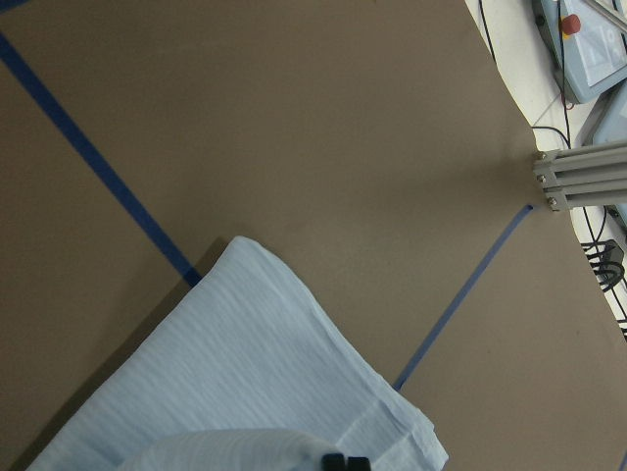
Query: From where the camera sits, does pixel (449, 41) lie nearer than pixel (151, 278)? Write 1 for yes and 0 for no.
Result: 0
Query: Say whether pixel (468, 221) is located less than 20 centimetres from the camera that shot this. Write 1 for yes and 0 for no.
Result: 0
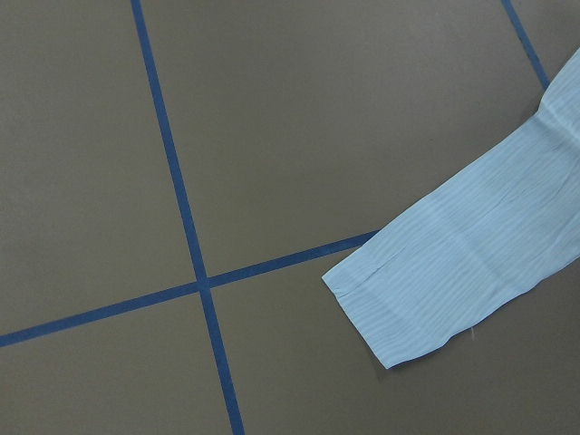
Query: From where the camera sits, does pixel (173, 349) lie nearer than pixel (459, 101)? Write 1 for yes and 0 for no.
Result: 1
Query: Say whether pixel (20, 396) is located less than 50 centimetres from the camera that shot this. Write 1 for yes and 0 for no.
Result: 1
